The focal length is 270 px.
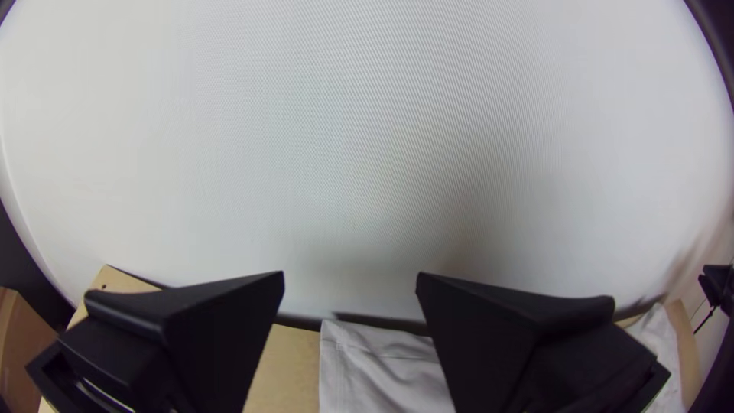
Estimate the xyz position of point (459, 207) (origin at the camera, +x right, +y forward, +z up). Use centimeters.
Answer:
(6.4, 14.6, 0.1)

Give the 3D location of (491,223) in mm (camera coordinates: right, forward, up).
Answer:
(90, 152, -9)

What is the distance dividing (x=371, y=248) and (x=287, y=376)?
4.69 inches

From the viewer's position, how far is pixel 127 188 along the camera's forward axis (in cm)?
14.4

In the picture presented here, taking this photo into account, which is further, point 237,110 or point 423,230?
point 423,230

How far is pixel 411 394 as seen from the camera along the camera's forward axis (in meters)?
0.165

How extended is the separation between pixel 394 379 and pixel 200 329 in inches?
6.98

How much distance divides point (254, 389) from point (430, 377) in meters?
0.139

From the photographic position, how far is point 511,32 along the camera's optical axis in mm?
91

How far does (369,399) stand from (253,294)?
0.150 meters

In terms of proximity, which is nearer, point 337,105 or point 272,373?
point 337,105

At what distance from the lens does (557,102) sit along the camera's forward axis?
0.345 feet

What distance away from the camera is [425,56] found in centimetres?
10.5

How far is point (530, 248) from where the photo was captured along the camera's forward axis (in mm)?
164

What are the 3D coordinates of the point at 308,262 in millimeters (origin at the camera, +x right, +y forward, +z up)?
(-28, 177, -36)

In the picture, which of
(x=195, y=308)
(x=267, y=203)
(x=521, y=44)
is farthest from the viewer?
(x=267, y=203)

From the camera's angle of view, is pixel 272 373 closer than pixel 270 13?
No

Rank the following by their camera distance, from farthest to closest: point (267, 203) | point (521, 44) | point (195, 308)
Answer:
point (267, 203) → point (521, 44) → point (195, 308)

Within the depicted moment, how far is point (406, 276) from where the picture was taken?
0.183 meters

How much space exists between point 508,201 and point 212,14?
0.647 ft

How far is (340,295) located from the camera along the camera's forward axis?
7.89 inches

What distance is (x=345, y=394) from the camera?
6.38 inches

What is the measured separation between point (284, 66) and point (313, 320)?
19.7 cm
